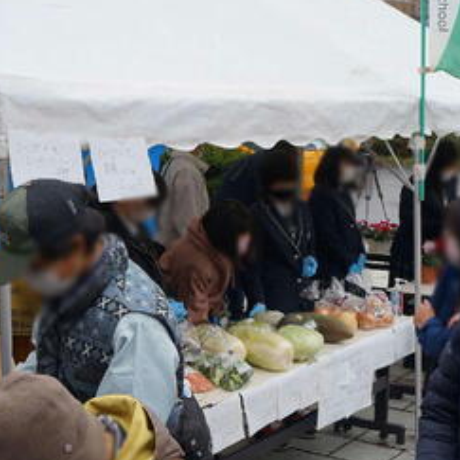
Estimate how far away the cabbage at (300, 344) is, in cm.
466.0
